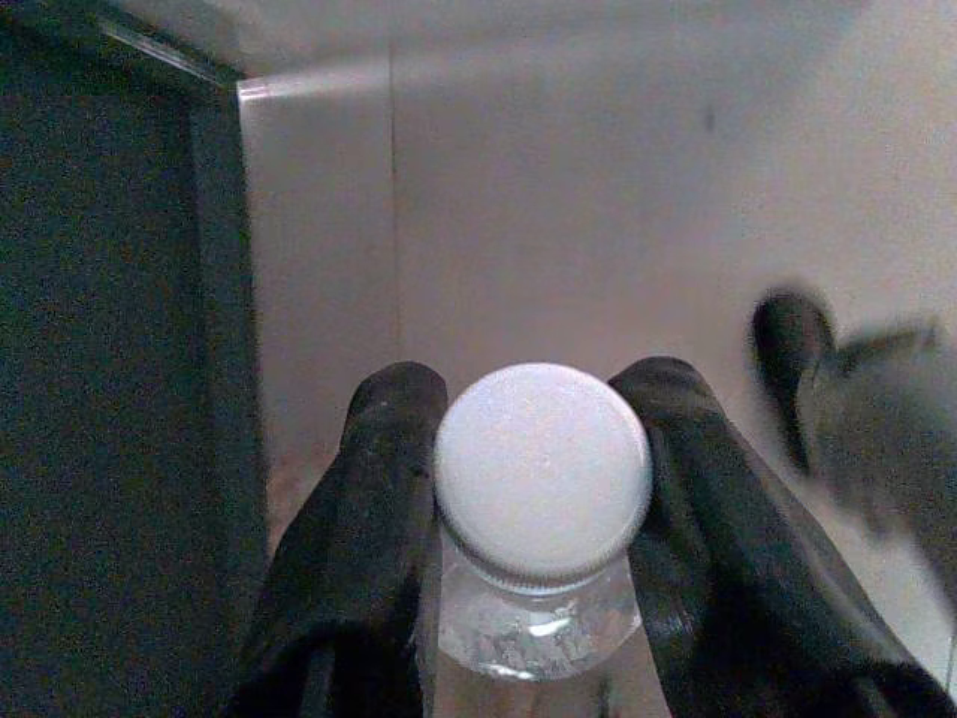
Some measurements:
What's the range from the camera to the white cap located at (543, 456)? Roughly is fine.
3 in from the camera.
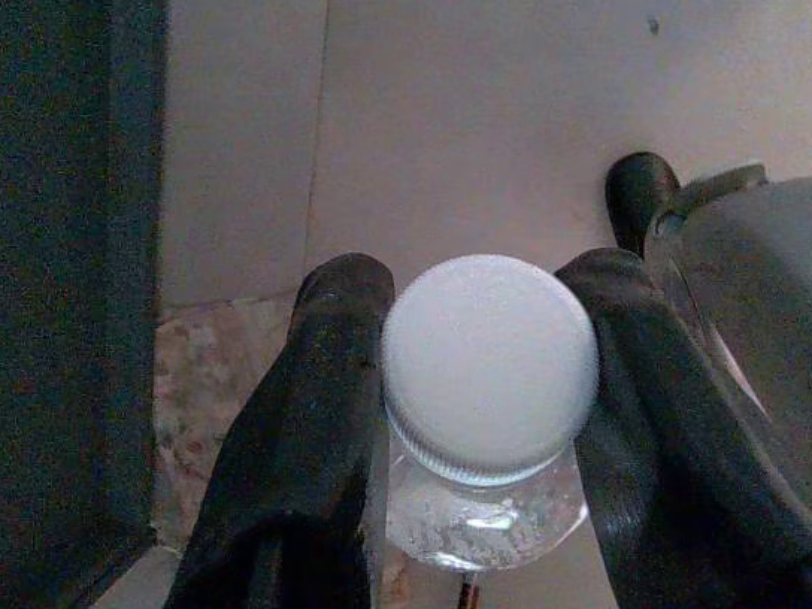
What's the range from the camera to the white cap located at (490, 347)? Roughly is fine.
3 in from the camera.
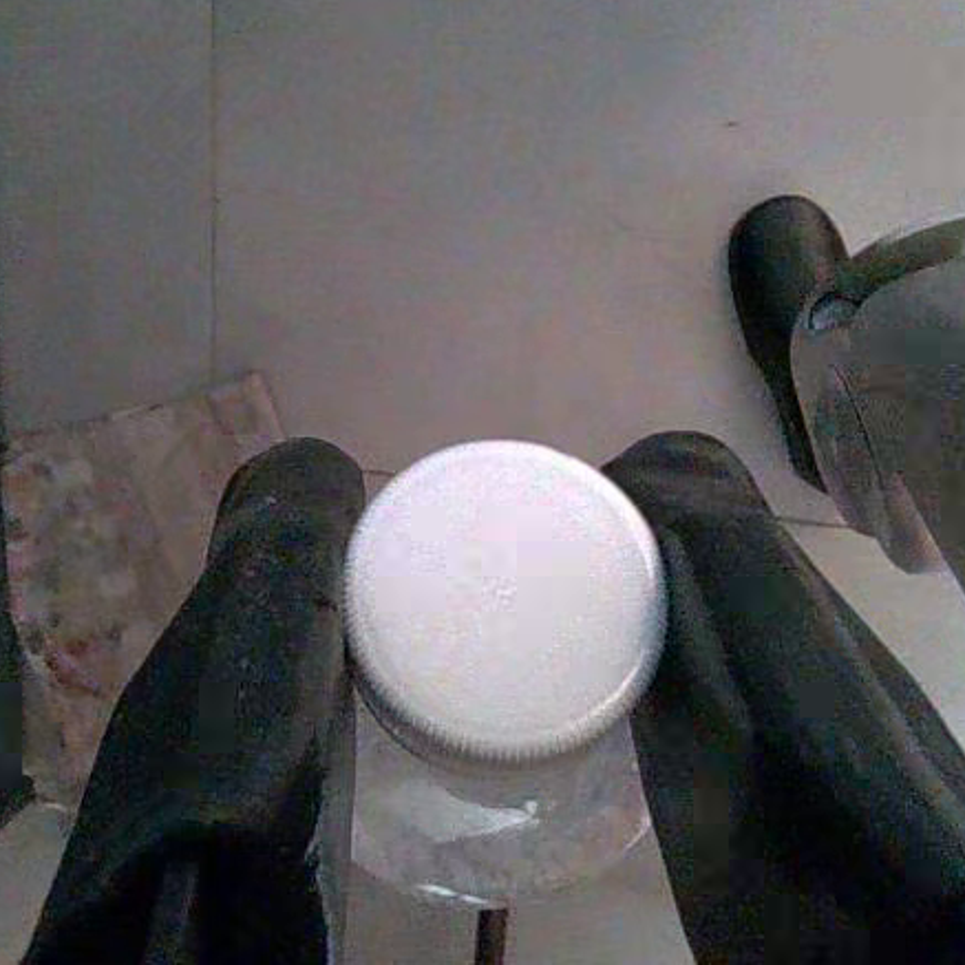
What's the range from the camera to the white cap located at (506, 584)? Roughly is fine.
3 in from the camera.
